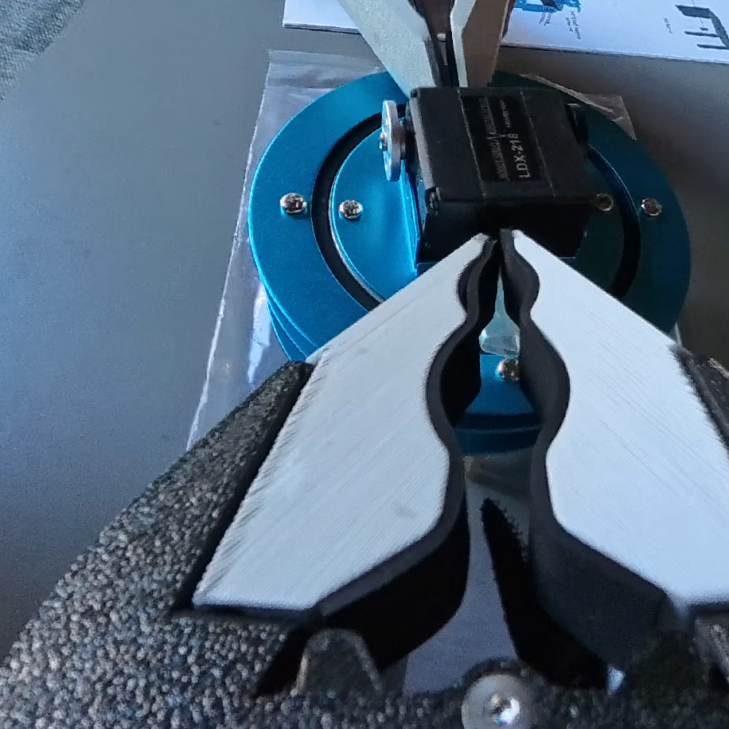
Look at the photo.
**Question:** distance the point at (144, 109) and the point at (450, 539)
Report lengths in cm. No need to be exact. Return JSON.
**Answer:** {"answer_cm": 27}

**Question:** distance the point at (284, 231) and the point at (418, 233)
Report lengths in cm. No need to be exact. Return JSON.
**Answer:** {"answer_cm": 4}

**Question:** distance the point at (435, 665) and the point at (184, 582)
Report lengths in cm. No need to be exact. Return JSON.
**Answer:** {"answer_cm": 14}

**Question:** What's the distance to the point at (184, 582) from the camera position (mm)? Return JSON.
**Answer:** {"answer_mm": 74}

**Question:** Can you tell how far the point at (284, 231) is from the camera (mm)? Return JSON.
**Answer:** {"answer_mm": 167}

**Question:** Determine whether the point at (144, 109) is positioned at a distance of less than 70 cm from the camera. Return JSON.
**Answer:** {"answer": true}

